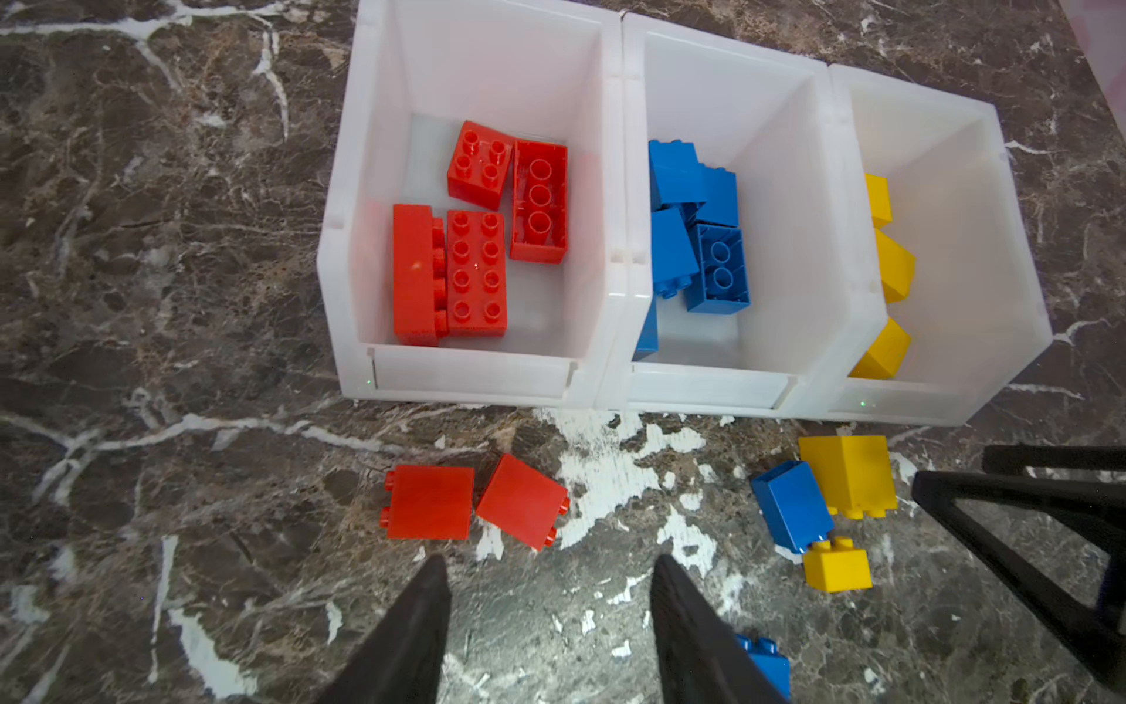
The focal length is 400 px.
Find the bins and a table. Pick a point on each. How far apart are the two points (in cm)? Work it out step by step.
Bins: at (470, 377), depth ~ 18.6 cm
Table: at (183, 548), depth ~ 18.3 cm
Offset in the image plane ~ 15.1 cm
Depth offset = 18.6 - 18.3 = 0.3 cm
Distance = sqrt(offset in the image plane**2 + depth offset**2) = sqrt(15.1**2 + 0.3**2) = 15.1 cm
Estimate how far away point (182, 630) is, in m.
0.177
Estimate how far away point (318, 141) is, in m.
0.237
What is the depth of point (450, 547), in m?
0.206
